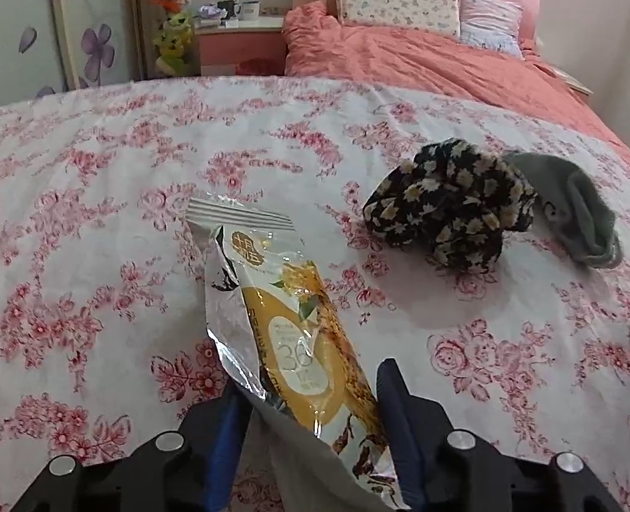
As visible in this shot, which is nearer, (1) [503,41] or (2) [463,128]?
(2) [463,128]

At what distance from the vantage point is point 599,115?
235.4cm

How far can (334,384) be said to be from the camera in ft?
0.35

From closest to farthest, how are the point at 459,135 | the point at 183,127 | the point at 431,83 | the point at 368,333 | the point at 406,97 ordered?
the point at 368,333 < the point at 183,127 < the point at 459,135 < the point at 406,97 < the point at 431,83

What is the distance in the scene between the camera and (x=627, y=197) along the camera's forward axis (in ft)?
0.92

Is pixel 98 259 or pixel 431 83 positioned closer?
pixel 98 259

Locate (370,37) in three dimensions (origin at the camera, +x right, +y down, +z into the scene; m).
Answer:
(0.237, -0.954, 1.418)

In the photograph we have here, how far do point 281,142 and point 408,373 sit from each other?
6.92 inches

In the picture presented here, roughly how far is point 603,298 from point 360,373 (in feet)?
0.58

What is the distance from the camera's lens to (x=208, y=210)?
0.14 m

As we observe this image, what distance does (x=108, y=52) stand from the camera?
1443 millimetres

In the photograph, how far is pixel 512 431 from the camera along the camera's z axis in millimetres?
124

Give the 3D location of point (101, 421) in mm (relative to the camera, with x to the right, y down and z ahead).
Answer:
(-80, 60, 112)

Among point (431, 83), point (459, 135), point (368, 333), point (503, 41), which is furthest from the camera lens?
point (503, 41)

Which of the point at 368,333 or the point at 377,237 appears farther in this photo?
the point at 377,237

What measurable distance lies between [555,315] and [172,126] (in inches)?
11.21

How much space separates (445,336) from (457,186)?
68 millimetres

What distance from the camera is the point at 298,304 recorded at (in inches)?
4.98

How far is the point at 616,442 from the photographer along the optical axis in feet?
0.39

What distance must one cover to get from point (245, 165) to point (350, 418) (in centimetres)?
17.3

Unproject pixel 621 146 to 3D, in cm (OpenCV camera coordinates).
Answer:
(132.0, -50.2, 115.9)

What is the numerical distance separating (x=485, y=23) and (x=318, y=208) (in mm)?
2188

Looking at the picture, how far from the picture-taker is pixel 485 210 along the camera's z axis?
155mm
